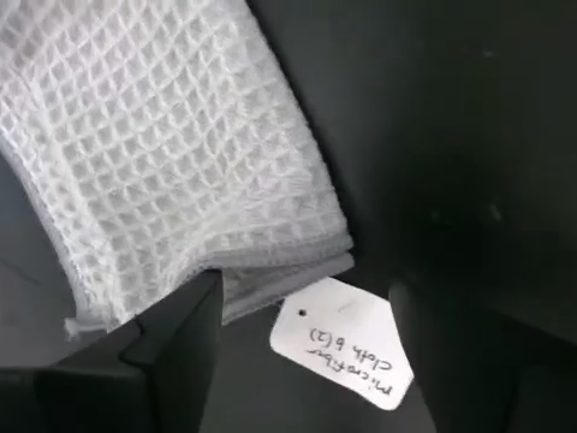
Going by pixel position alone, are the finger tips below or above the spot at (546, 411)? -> above
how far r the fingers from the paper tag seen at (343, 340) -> 39 millimetres
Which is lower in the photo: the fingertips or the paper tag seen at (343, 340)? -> the paper tag seen at (343, 340)
